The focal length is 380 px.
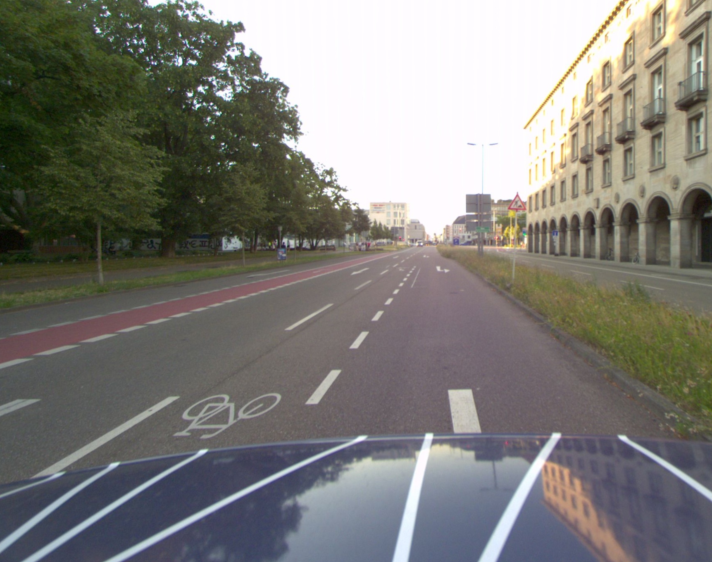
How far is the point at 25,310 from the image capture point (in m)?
12.2

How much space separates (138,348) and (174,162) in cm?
1987

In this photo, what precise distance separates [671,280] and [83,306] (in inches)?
899

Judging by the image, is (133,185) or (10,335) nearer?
(10,335)

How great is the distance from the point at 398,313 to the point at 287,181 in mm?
35530

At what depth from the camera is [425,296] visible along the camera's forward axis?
11380 millimetres

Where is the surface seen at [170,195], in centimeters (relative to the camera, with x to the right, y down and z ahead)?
(-1166, -569, 2695)

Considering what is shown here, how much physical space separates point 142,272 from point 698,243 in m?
34.8

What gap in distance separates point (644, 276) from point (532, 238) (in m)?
39.5

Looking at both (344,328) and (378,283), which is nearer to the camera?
(344,328)

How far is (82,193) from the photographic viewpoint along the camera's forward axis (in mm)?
15511

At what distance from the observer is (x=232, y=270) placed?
82.3 ft

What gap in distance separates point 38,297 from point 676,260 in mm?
29781

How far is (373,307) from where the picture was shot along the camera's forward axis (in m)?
10.0

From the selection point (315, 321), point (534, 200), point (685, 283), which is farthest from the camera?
point (534, 200)

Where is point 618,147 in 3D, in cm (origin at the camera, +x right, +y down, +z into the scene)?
(2065, -1048, 2550)

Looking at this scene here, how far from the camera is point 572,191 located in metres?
35.3

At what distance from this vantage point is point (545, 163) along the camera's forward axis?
45.2m

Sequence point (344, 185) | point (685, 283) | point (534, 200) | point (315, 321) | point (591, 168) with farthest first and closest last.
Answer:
point (344, 185) → point (534, 200) → point (591, 168) → point (685, 283) → point (315, 321)

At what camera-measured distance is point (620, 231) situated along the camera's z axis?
25880 mm

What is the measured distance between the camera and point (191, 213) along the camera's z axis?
2680 centimetres

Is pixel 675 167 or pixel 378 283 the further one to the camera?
pixel 675 167

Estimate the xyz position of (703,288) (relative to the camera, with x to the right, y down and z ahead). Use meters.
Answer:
(13.41, 0.39, 12.35)
